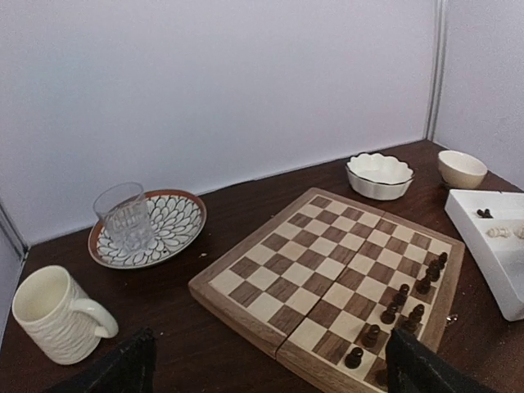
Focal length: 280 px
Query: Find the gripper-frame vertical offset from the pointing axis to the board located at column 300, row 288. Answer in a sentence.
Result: In the end effector's frame, the vertical correction needed to align with the board located at column 300, row 288 is 5.1 in down.
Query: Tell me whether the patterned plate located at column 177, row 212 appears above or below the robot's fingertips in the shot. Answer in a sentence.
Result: In the shot, the patterned plate located at column 177, row 212 is above the robot's fingertips.
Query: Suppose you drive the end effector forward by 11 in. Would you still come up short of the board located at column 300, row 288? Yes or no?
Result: No.
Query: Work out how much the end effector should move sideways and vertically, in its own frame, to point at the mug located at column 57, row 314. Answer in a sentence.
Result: Aligning the claw with the mug located at column 57, row 314 in the tool frame takes 8.9 in to the left and 4.2 in down.
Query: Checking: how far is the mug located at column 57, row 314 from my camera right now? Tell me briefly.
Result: Estimated at 8.5 in.
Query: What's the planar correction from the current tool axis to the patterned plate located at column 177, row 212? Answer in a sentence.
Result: The alignment correction needed for the patterned plate located at column 177, row 212 in the gripper frame is 6.7 in to the left and 4.8 in down.
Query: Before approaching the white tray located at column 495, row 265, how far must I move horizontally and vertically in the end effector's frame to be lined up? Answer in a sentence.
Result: In the gripper frame, pointing the fingers straight at the white tray located at column 495, row 265 calls for a shift of 12.3 in to the right and 4.3 in down.
